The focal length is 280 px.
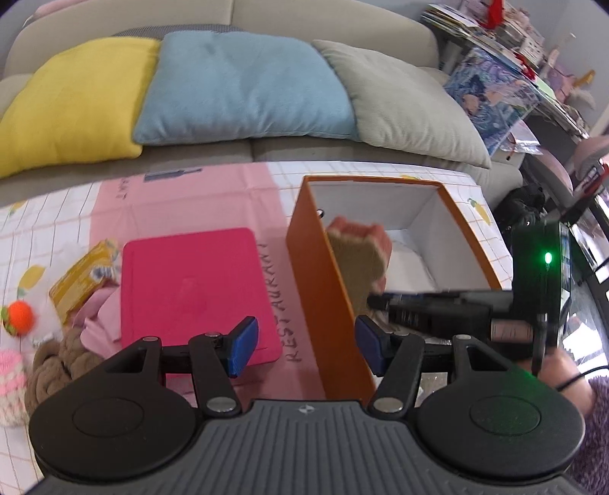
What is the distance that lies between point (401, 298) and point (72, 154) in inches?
20.97

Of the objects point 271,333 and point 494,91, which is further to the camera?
point 494,91

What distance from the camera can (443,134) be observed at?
554 mm

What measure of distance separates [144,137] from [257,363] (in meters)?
0.401

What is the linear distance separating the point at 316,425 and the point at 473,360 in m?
0.061

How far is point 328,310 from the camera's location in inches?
10.53

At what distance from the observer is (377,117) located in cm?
50.4

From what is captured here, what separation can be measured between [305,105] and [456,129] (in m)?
0.385

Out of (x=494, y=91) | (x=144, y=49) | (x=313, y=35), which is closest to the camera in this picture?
(x=144, y=49)

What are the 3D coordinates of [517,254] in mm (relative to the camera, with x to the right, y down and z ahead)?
(133, 0, 143)

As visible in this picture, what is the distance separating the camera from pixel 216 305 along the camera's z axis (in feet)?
0.662

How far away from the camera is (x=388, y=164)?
1.835 ft

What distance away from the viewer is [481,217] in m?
0.552

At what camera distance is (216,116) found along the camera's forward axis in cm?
40.8

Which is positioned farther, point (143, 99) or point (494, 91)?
point (494, 91)

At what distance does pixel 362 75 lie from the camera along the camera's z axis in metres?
0.538

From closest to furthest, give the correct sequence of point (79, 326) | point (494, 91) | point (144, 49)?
point (79, 326), point (144, 49), point (494, 91)

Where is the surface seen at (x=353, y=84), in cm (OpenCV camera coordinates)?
(10.3, -37.0, 53.2)

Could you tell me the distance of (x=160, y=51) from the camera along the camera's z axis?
1.480 feet

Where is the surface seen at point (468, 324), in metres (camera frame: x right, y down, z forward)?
(0.104, 0.045, 0.156)

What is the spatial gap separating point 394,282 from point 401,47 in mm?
1165

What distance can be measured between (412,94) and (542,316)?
2.017 feet

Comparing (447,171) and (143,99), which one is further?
(447,171)
